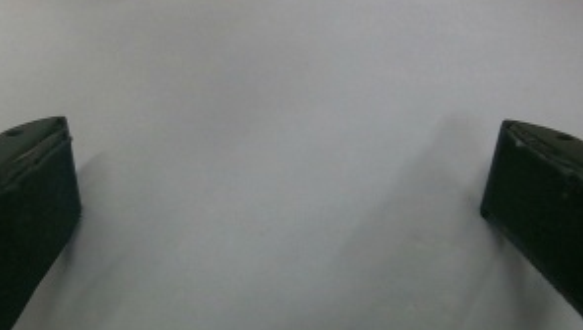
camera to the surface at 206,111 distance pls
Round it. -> 11 cm
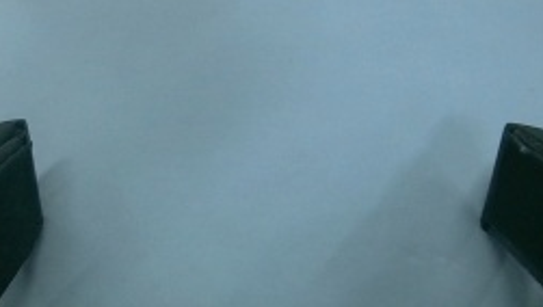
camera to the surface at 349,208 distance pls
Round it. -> 10 cm
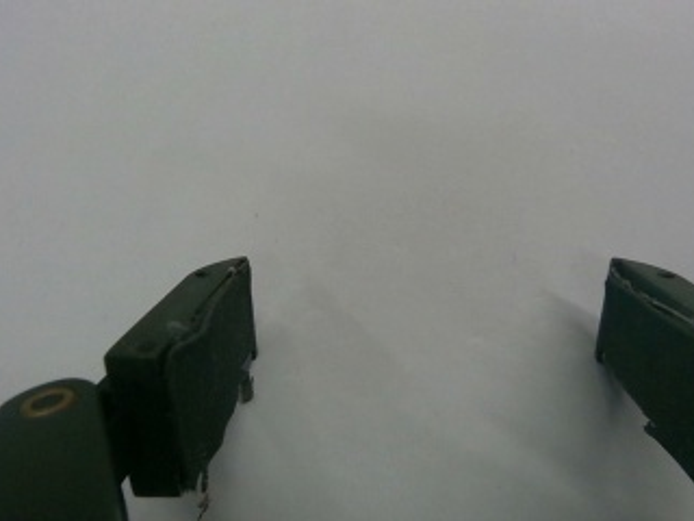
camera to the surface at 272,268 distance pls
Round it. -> 12 cm
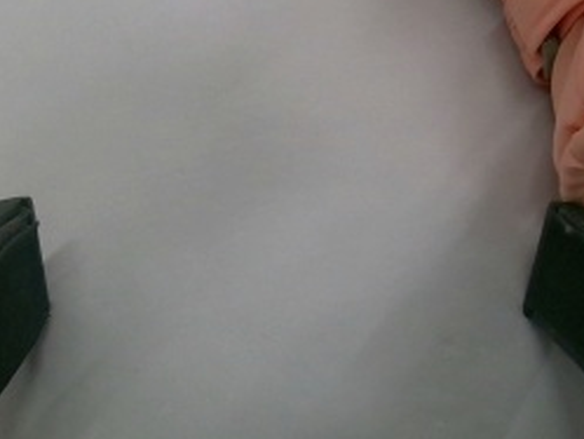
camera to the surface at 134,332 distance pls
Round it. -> 9 cm
